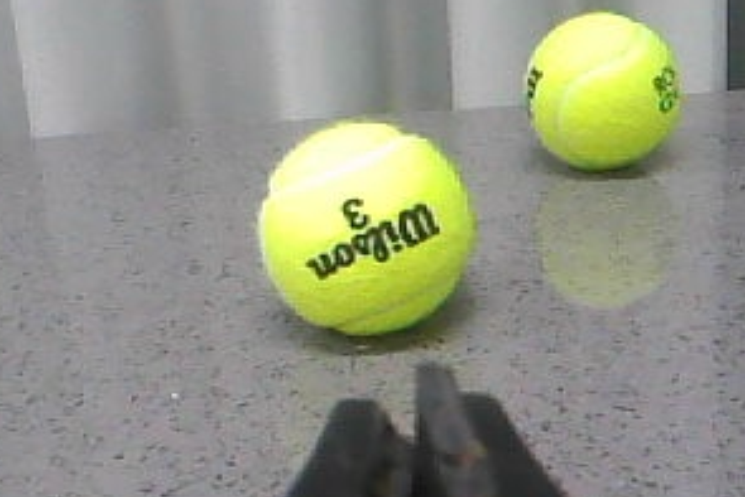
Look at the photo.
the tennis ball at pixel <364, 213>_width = 6 centimeters.
